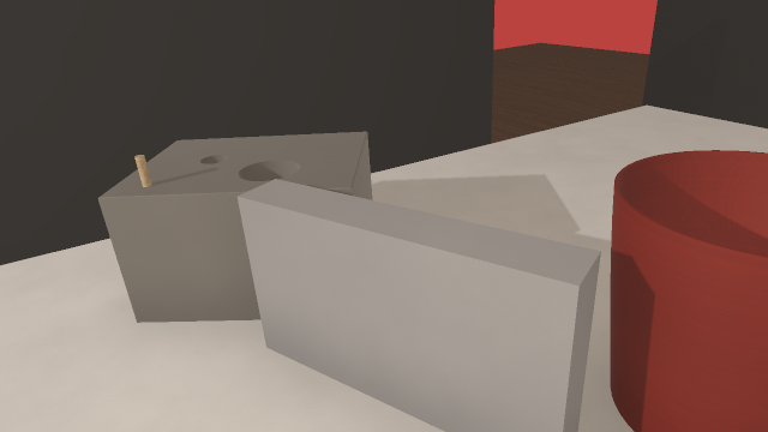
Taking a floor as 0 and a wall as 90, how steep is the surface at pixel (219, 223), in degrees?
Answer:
90 deg
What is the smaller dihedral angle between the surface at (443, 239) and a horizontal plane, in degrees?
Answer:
0 deg
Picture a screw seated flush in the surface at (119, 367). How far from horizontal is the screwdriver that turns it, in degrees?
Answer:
90 deg
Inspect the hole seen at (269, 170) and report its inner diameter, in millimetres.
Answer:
34mm
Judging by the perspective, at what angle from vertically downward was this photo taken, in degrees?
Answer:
65 deg
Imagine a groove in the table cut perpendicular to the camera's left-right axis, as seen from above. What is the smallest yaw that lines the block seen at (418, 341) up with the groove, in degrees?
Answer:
54 deg
